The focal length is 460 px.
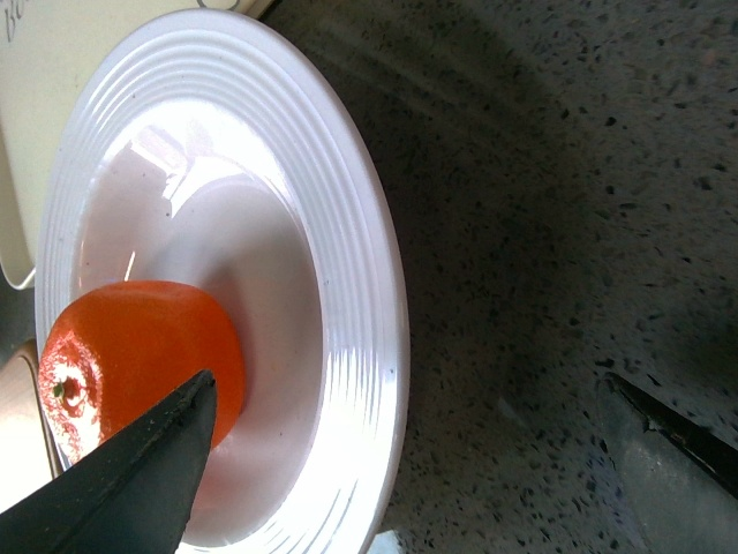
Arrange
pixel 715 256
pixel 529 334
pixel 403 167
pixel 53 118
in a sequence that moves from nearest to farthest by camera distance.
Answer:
pixel 715 256
pixel 529 334
pixel 403 167
pixel 53 118

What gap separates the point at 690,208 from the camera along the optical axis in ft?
0.34

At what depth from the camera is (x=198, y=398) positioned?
91mm

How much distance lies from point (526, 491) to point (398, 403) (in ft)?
0.17

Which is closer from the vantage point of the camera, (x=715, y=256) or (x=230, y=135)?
(x=715, y=256)

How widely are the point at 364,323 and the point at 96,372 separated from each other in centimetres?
8.8

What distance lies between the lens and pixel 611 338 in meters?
0.11

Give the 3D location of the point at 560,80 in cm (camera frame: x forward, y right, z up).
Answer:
(11.8, 5.0, 5.2)

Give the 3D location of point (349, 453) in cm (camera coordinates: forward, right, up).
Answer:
(11.8, -0.5, -4.4)

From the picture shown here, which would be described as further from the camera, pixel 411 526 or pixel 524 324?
pixel 411 526

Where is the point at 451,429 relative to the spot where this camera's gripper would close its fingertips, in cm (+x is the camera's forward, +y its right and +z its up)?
(3.8, 1.7, -2.2)

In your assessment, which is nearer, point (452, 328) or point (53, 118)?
point (452, 328)

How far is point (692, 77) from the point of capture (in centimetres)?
10.1

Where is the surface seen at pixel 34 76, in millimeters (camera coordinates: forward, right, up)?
(310, -228, 140)

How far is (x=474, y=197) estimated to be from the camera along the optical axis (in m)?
0.13

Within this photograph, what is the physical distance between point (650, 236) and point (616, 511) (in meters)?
0.07

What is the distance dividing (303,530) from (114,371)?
0.243 feet

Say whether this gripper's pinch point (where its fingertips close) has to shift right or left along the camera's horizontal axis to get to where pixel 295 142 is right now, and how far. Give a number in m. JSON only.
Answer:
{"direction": "left", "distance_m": 0.028}

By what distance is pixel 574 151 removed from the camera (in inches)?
4.57

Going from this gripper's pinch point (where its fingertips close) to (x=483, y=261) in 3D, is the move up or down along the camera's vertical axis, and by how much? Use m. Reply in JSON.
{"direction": "up", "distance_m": 0.028}

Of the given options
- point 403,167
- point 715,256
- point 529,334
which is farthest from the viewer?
point 403,167

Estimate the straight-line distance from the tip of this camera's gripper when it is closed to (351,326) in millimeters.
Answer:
24

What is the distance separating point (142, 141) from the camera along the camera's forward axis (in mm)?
187

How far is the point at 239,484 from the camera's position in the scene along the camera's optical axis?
17.5 cm

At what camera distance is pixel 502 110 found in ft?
0.42

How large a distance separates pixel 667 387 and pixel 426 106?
100 mm

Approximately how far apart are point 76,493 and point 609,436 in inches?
3.94
